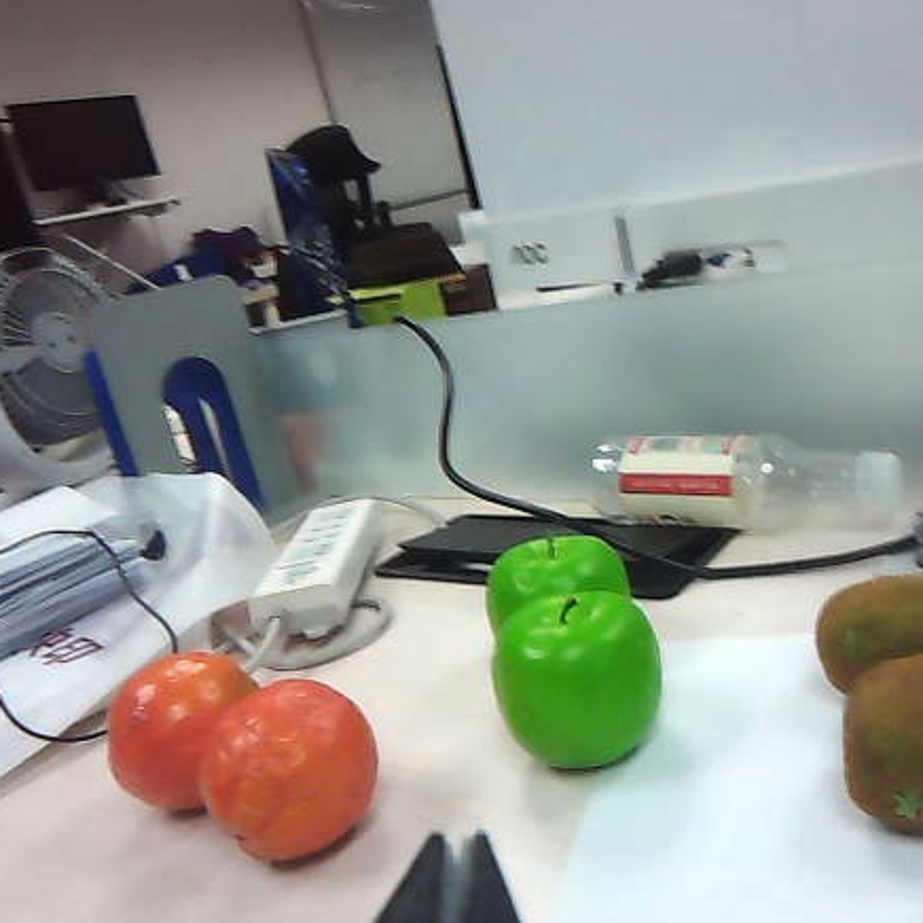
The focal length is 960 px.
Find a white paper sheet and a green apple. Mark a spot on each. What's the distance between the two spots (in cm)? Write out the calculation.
White paper sheet: at (729, 862), depth ≈ 36.8 cm
Green apple: at (578, 657), depth ≈ 41.7 cm
Gap in the image plane ≈ 8.8 cm
Depth gap = 41.7 - 36.8 = 4.9 cm
Total distance = √(gap in the image plane² + depth gap²) = √(8.8² + 4.9²) = 10.1 cm
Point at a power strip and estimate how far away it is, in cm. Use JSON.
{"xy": [310, 591], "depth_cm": 62.8}
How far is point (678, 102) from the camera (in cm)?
79.9
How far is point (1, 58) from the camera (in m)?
3.974
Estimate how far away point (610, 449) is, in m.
0.689
